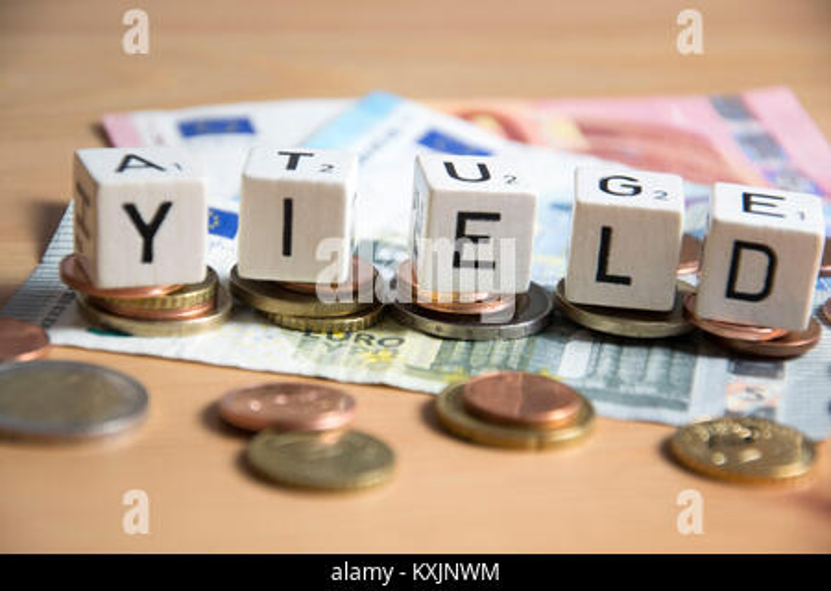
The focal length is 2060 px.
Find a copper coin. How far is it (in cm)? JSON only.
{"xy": [287, 407], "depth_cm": 31.5}
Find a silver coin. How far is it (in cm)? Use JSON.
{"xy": [482, 327], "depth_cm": 34.3}
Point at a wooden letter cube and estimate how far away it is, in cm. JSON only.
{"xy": [761, 257], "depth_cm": 33.4}
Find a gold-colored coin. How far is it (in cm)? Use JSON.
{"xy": [505, 431], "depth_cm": 31.5}
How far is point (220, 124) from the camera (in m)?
0.44
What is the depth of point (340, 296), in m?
0.35
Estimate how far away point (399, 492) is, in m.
0.30
